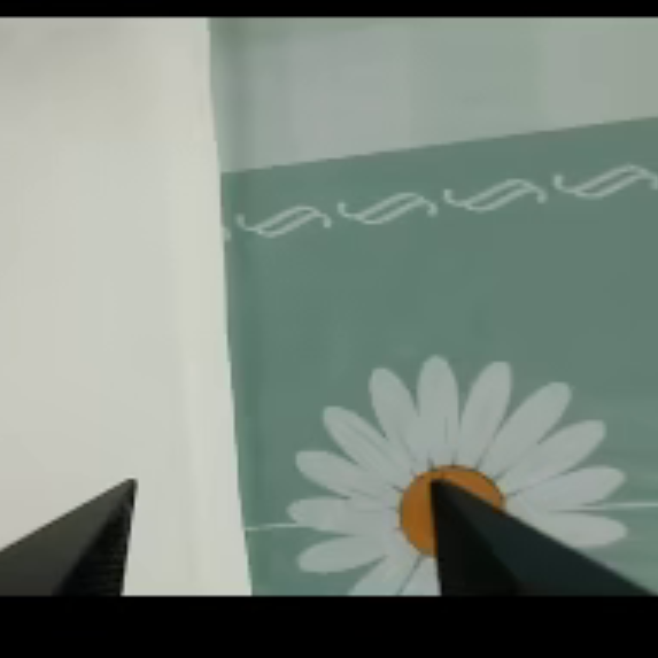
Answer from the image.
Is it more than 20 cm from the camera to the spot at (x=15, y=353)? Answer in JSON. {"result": true}
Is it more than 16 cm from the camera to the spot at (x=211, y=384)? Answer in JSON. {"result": true}
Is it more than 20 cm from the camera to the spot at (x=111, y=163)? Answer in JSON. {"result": true}
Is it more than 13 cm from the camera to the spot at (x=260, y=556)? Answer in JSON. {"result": true}
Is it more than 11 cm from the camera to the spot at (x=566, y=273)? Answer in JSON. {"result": true}
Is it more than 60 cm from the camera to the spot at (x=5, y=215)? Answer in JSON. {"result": false}
